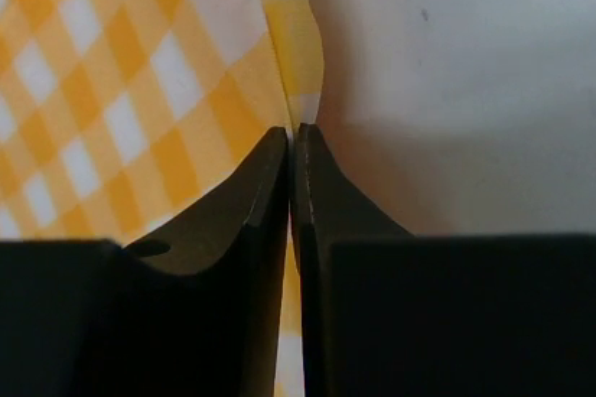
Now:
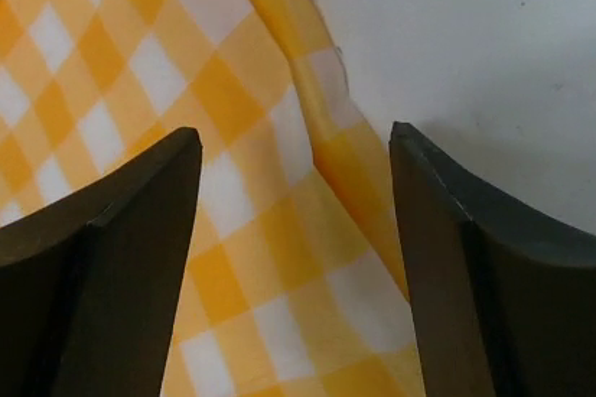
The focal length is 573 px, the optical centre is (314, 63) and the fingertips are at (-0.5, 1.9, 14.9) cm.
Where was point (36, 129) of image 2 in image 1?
[63, 109]
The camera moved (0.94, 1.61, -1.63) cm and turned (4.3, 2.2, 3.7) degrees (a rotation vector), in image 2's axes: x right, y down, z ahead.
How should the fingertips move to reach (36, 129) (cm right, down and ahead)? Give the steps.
Match in image 1: (63, 109)
Lens distortion: small
With the camera's turn undone = (63, 109) rotated by (-4.3, -2.2, -3.7) degrees = (39, 171)
Disparity in y = 171 - 129 = 42 px
Pixels from centre = 171 - 63 = 108 px
Depth = (focal length * move down - pixels from centre * move ahead) / disparity = (573 * 1.61 - 108 * (-1.63)) / 42 = (922.53 - (-176.04)) / 42 = 1098.57 / 42 = 26.2 cm
Right of the camera = (x - centre x) * depth / focal length = (36 - 314) * 26.2 / 573 = -12.7 cm
Down from the camera = (y - centre y) * depth / focal length = (129 - 63) * 26.2 / 573 = 3.0 cm
Offset = (right, down, depth) - fingertips = (-12.7, 3.0, 26.2) - (-0.5, 1.9, 14.9) = (-12.2, 1.1, 11.3) cm
Is that point where the fingertips would close? no
